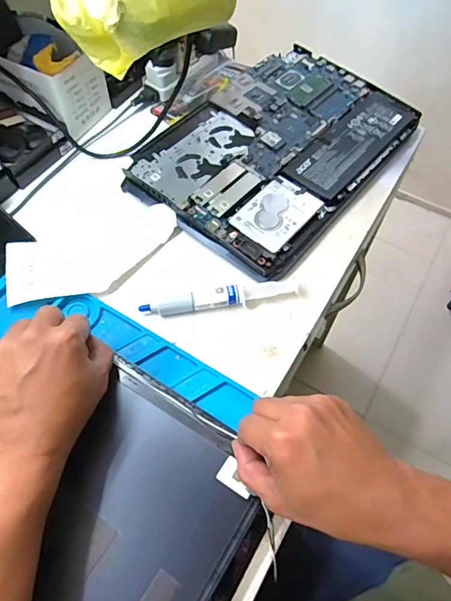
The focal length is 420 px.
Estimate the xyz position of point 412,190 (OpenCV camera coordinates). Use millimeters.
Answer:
(681, -400, 1532)

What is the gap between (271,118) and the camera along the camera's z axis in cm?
59.1

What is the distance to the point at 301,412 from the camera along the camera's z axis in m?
0.301

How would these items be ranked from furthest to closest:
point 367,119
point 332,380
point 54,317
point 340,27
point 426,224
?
1. point 426,224
2. point 340,27
3. point 332,380
4. point 367,119
5. point 54,317

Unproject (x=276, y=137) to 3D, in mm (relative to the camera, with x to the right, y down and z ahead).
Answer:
(69, -218, 565)

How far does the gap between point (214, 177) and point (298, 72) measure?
0.255m

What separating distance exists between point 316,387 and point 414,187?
33.49 inches

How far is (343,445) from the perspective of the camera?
29.5 cm

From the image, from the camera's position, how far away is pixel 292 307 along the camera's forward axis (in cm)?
46.6

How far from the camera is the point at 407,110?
1.974 feet

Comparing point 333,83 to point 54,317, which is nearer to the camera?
point 54,317

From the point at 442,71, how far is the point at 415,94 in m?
0.097

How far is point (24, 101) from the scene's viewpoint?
0.596m

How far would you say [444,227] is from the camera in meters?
1.491

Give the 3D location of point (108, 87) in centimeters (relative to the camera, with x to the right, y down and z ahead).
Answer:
(-17.3, -31.3, 62.1)

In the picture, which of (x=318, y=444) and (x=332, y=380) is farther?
(x=332, y=380)

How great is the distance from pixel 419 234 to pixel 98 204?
3.818 feet

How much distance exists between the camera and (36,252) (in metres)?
0.487

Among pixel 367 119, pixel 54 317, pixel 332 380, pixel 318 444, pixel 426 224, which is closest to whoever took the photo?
pixel 318 444

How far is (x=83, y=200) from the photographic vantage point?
2.598 ft

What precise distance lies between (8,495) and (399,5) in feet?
5.060

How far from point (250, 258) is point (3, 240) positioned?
0.927 ft
